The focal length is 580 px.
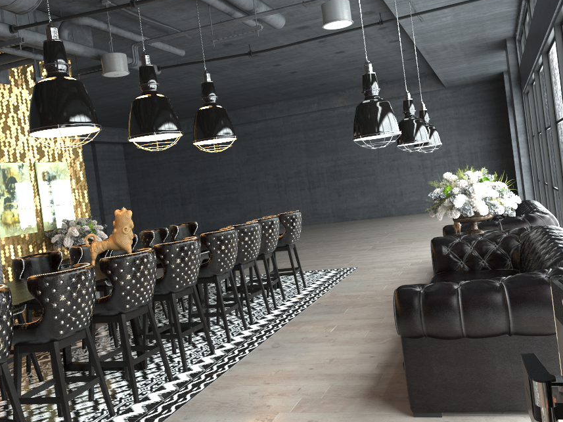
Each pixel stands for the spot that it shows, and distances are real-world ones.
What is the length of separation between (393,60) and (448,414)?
1279 centimetres

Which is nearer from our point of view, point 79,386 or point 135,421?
point 135,421

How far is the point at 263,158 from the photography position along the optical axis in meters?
20.4

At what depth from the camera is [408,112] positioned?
6.59 m

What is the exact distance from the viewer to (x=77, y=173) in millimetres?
9995

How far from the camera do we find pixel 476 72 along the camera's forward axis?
15.5 m

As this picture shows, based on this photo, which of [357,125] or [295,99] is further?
[295,99]

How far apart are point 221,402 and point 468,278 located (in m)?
2.26

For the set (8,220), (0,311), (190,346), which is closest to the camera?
(0,311)

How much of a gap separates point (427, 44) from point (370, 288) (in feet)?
19.1

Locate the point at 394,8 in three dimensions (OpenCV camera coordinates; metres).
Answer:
(1.65, -2.96, 8.42)

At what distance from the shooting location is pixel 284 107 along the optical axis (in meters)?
19.8

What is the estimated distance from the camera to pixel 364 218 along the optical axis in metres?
19.3

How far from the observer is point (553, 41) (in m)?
6.24

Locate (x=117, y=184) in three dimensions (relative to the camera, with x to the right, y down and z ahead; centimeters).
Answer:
(-611, -101, 2184)

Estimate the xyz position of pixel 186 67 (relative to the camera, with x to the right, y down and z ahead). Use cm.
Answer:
(-209, -319, 1284)

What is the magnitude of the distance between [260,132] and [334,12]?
44.7 feet

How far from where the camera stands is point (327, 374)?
14.5 feet

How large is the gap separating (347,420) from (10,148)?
710 cm

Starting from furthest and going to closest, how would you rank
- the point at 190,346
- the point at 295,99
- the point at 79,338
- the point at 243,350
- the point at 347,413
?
1. the point at 295,99
2. the point at 190,346
3. the point at 243,350
4. the point at 79,338
5. the point at 347,413

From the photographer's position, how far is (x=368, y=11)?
403 inches

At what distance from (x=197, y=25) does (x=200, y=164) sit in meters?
11.7
